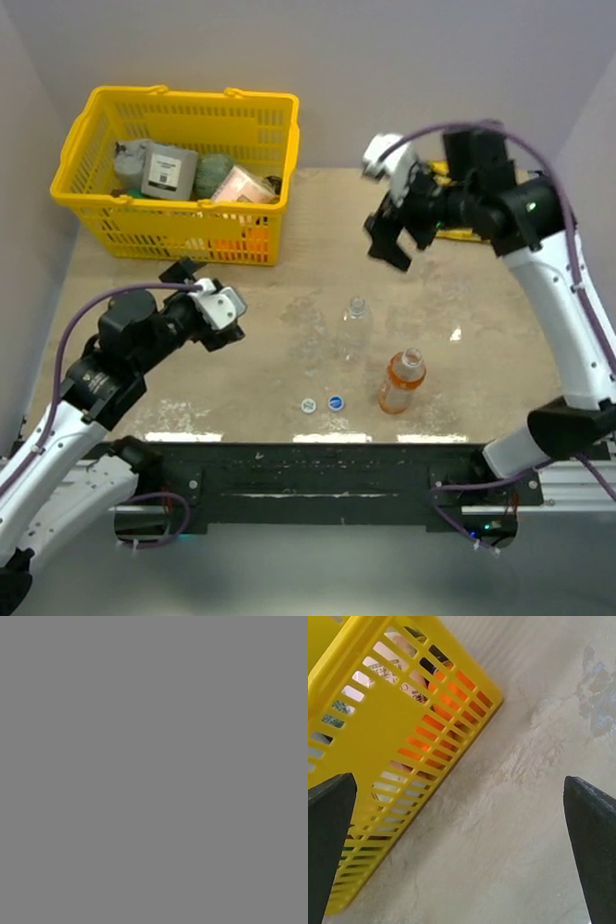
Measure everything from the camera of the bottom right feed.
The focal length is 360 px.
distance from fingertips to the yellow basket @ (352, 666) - 18.3 centimeters
